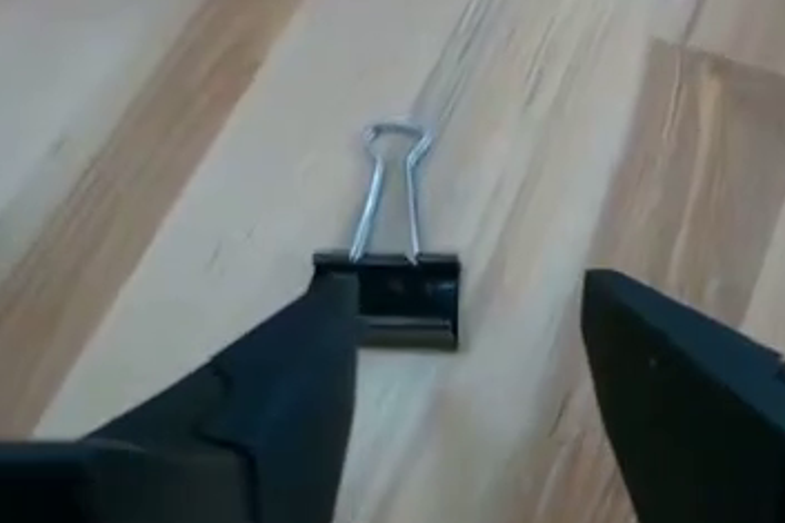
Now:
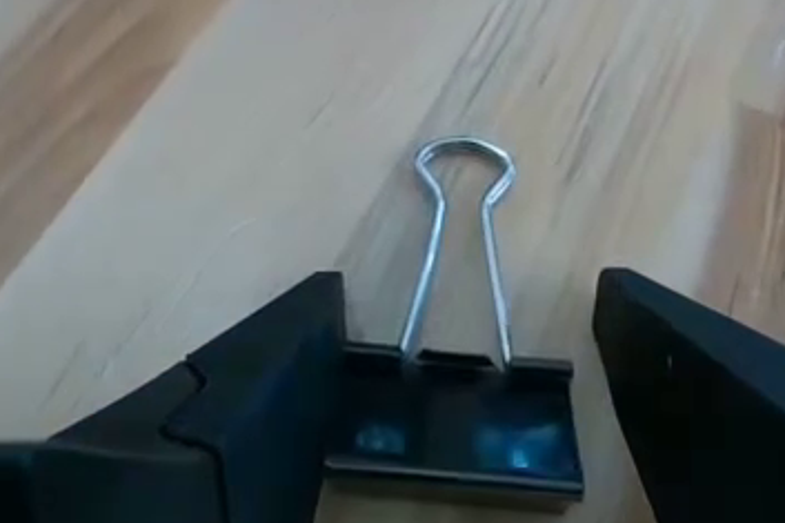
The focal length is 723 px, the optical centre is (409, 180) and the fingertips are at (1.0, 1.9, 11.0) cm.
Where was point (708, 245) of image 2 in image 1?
[626, 138]
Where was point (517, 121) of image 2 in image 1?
[491, 76]
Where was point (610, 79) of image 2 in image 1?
[555, 34]
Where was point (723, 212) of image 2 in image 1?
[637, 113]
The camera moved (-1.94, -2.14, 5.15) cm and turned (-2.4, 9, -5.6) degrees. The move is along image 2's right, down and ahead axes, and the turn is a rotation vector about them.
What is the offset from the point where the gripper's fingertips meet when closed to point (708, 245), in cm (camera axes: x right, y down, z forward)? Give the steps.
In image 1: (626, 138)
Lens distortion: small
Corrected for the turn = (626, 138) rotated by (2.4, -9, 5.6) degrees = (512, 125)
Shift in x = 512 - 708 = -196 px
Pixels from centre = 512 - 409 = 103 px
Depth = (focal length × move right - pixels from centre × move ahead) / shift = (723 × (-1.94) - 103 × 5.15) / (-196) = (-1402.62 - 530.45) / (-196) = -1933.07 / (-196) = 9.9 cm
Right of the camera = (x - centre x) × depth / focal length = (708 - 409) × 9.9 / 723 = 4.1 cm
Down from the camera = (y - centre y) × depth / focal length = (245 - 180) × 9.9 / 723 = 0.9 cm
Offset = (right, down, depth) - fingertips = (4.1, 0.9, 9.9) - (1.0, 1.9, 11.0) = (3.1, -1.0, -1.1) cm
If I closed now, would that point be between the fingertips? maybe
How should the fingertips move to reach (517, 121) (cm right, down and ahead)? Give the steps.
In image 1: (491, 76)
Lens distortion: small
Corrected for the turn = (491, 76) rotated by (2.4, -9, 5.6) degrees = (389, 49)
Shift in x = 389 - 517 = -128 px
Pixels from centre = 389 - 409 = -20 px
Depth = (focal length × move right - pixels from centre × move ahead) / shift = (723 × (-1.94) - (-20) × 5.15) / (-128) = (-1402.62 - (-103)) / (-128) = -1299.62 / (-128) = 10.2 cm
Right of the camera = (x - centre x) × depth / focal length = (517 - 409) × 10.2 / 723 = 1.5 cm
Down from the camera = (y - centre y) × depth / focal length = (121 - 180) × 10.2 / 723 = -0.8 cm
Offset = (right, down, depth) - fingertips = (1.5, -0.8, 10.2) - (1.0, 1.9, 11.0) = (0.5, -2.7, -0.8) cm
If I closed now, would that point be between the fingertips? no
